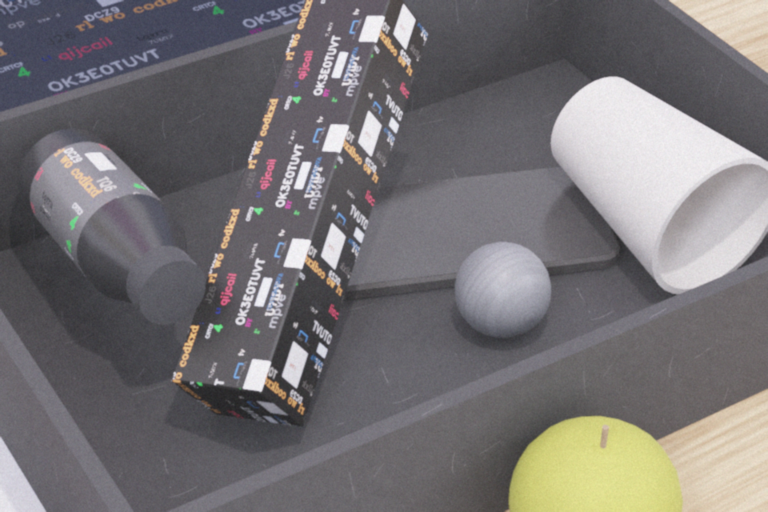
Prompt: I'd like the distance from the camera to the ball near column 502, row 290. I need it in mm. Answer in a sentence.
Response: The depth of the ball near column 502, row 290 is 752 millimeters.

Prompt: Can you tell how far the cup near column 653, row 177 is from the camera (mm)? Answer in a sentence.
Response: Seen from the camera, the cup near column 653, row 177 lies at a depth of 773 millimeters.

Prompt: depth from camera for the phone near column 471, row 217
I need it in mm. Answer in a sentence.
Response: The camera is separated from the phone near column 471, row 217 by 834 millimeters.

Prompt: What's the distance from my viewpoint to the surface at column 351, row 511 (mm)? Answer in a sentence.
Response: The distance between the camera and the surface at column 351, row 511 comes out to 649 millimeters.

